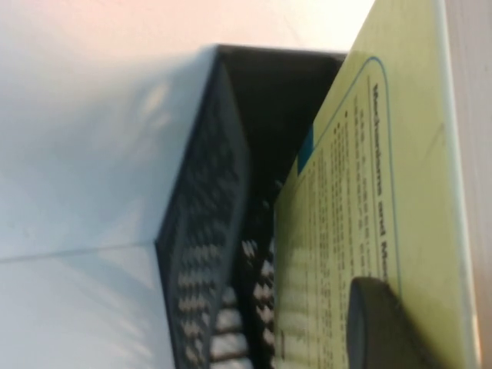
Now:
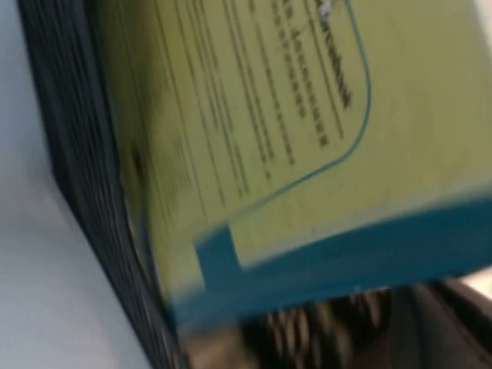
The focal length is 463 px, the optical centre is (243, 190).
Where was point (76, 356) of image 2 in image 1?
out of view
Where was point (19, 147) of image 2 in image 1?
[102, 214]
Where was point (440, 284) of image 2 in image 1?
on the gripper
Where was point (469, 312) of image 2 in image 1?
on the gripper
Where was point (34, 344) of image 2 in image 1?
out of view
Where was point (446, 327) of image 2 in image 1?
on the gripper
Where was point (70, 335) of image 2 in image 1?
out of view
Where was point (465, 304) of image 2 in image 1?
on the gripper
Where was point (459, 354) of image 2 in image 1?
on the gripper
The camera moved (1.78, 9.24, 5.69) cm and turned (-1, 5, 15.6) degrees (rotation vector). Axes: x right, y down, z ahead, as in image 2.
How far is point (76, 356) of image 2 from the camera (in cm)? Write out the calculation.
Match in image 1: out of view, so can't triangulate
Depth by eye ≈ 36.8 cm
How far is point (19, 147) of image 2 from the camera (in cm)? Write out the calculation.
Match in image 1: (102, 214)
Lens distortion: small
Corrected for the turn = (102, 214) rotated by (1, -5, -15.6) degrees = (68, 250)
Parallax in y = 250 - 147 = 103 px
Pixels from centre = 250 - 190 = 60 px
Depth = (focal length * move down - pixels from centre * move ahead) / parallax = (463 * 9.24 - 60 * 5.69) / 103 = (4278.12 - 341.4) / 103 = 3936.72 / 103 = 38.2 cm
